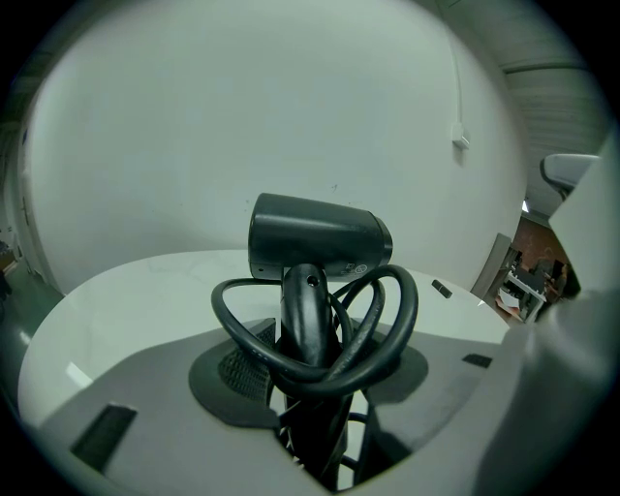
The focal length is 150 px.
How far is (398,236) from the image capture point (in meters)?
0.496

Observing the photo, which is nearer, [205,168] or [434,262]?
[205,168]

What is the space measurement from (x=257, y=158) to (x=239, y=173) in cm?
6.2

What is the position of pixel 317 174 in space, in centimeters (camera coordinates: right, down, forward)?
(2.0, -20.2, 37.7)

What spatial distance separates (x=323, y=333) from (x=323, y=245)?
62 mm

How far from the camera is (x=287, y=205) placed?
0.110 meters

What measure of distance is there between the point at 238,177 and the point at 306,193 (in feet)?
0.621

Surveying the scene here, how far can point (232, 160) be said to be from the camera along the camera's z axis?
325mm

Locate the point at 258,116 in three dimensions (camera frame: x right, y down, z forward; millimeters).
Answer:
(-133, -339, 289)

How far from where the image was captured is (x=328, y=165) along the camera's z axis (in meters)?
0.370

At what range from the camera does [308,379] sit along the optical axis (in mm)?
62

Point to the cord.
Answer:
(408, 300)

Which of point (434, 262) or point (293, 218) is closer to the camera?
point (293, 218)

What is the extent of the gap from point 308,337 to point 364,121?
20.18 inches

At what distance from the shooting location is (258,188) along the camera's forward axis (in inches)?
14.41

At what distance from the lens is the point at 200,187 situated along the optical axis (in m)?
0.334

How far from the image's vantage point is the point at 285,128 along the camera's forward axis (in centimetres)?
31.4
